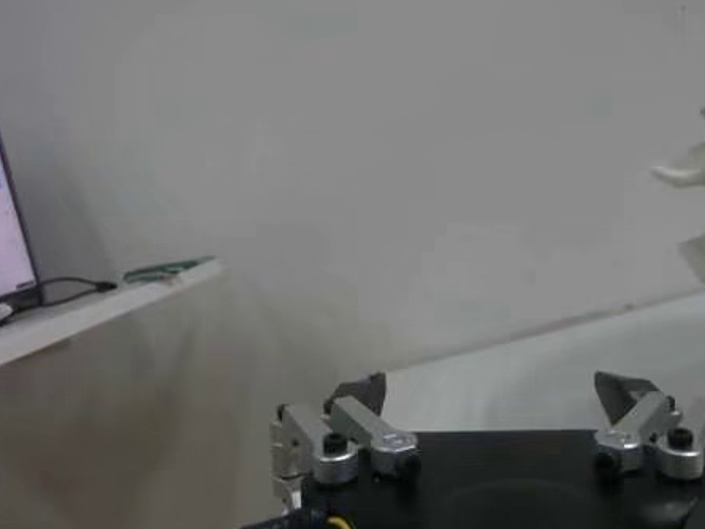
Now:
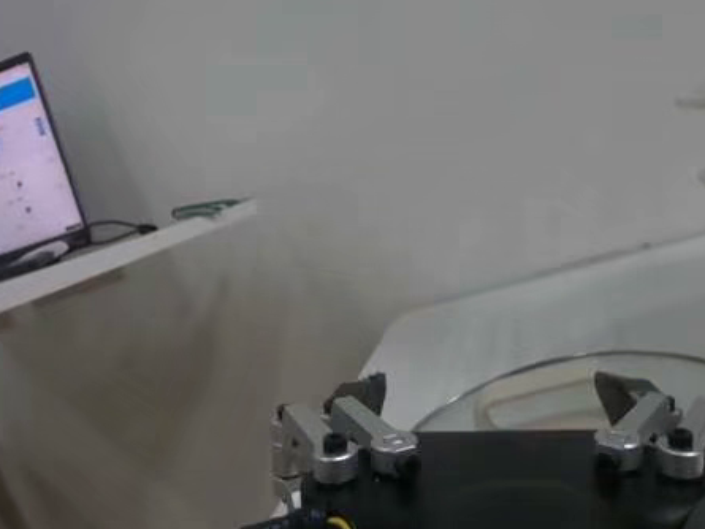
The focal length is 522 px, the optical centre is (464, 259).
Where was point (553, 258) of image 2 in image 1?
[533, 318]
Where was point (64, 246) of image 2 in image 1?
[7, 308]
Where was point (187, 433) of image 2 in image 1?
[145, 499]
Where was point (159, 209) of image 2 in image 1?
[118, 266]
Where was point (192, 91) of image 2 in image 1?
[160, 142]
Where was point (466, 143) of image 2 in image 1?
[442, 199]
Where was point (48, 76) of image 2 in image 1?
[5, 128]
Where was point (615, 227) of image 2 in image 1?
[596, 286]
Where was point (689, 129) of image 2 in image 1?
[670, 187]
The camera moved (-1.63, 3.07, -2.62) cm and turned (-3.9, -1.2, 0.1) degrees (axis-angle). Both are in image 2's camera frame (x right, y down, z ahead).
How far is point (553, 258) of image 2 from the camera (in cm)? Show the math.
Match in image 1: (533, 318)
Lens distortion: small
Corrected for the turn = (533, 318) rotated by (3.9, 1.2, -0.1) degrees = (544, 282)
Shift in y = 282 - 258 = 24 px
Pixels from centre = 282 - 259 = 23 px
Depth = (focal length * move down - pixels from centre * move ahead) / shift = (522 * 3.07 - 23 * (-2.62)) / 24 = (1602.54 - (-60.26)) / 24 = 1662.8 / 24 = 69.3 cm
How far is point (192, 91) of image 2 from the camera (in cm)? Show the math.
Match in image 1: (160, 142)
Lens distortion: small
Corrected for the turn = (160, 142) rotated by (3.9, 1.2, -0.1) degrees = (169, 106)
Shift in x = 169 - 192 = -23 px
Pixels from centre = 169 - 464 = -295 px
Depth = (focal length * move right - pixels from centre * move ahead) / shift = (522 * (-1.63) - (-295) * (-2.62)) / (-23) = (-850.86 - 772.9) / (-23) = -1623.76 / (-23) = 70.6 cm
